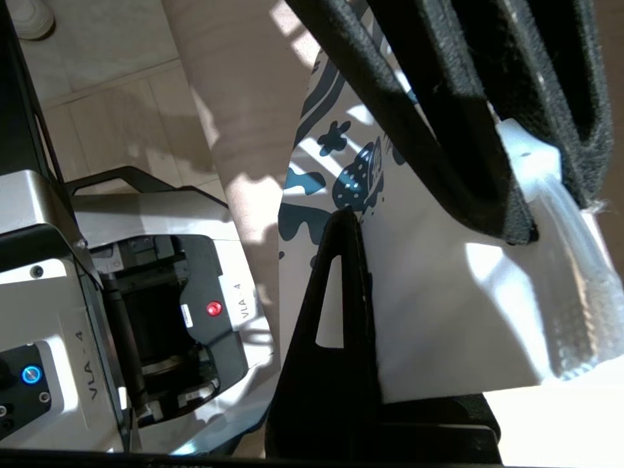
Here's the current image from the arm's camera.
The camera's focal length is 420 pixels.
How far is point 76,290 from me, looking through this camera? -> 395 mm
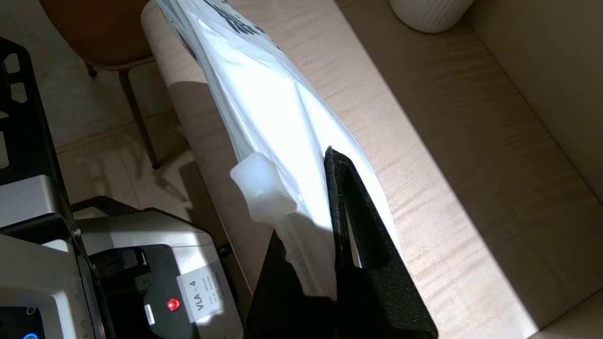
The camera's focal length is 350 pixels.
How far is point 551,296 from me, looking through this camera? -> 325 mm
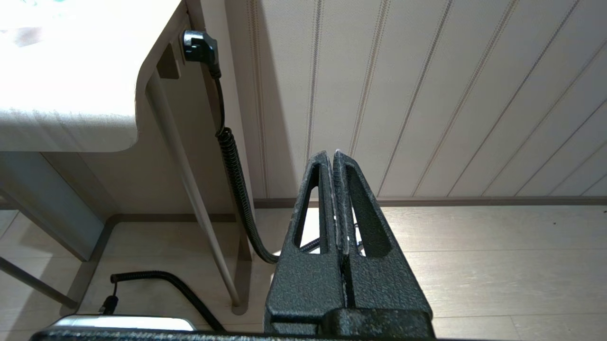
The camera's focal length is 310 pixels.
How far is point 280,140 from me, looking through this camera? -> 907 mm
